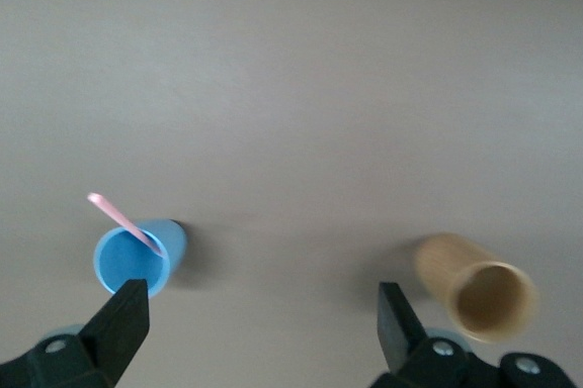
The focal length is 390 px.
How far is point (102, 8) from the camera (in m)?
0.52
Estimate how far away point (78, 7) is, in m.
0.52
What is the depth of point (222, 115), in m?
0.51
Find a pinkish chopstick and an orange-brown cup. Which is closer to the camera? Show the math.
Pinkish chopstick: pixel (104, 206), depth ~ 36.7 cm
Orange-brown cup: pixel (489, 297), depth ~ 43.9 cm
Comparison: 36.7 < 43.9
Closer: pinkish chopstick
